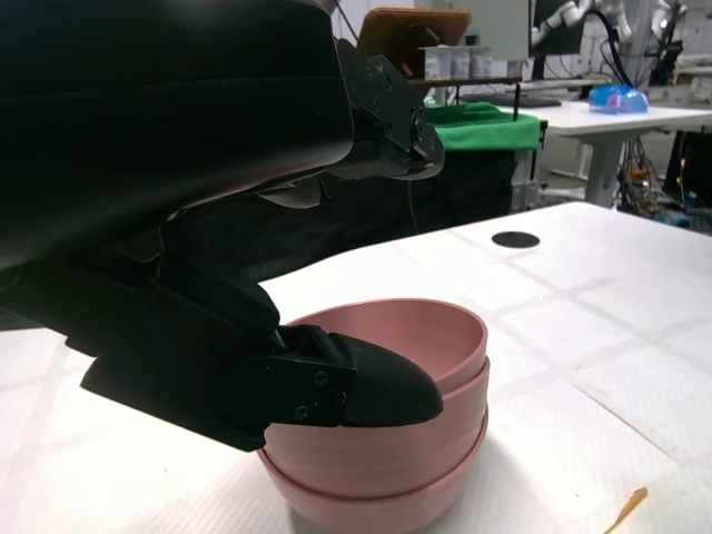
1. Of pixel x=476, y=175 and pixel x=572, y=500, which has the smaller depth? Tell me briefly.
It looks like pixel x=572, y=500 is nearer.
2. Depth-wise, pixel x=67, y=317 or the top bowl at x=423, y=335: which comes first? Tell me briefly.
Pixel x=67, y=317 is nearer.
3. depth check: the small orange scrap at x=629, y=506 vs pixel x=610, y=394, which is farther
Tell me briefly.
Pixel x=610, y=394 is the more distant one.
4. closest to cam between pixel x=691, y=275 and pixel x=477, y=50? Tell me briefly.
Pixel x=691, y=275, by the look of it.
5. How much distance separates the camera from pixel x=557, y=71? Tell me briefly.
Roughly 3052 mm from the viewpoint.
